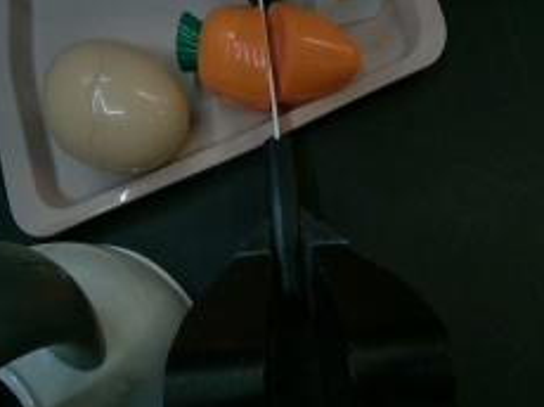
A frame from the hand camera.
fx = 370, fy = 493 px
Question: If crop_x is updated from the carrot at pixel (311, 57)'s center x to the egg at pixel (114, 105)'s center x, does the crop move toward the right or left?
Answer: Left

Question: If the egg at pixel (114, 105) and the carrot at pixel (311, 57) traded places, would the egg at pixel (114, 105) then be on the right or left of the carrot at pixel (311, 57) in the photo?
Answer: Right

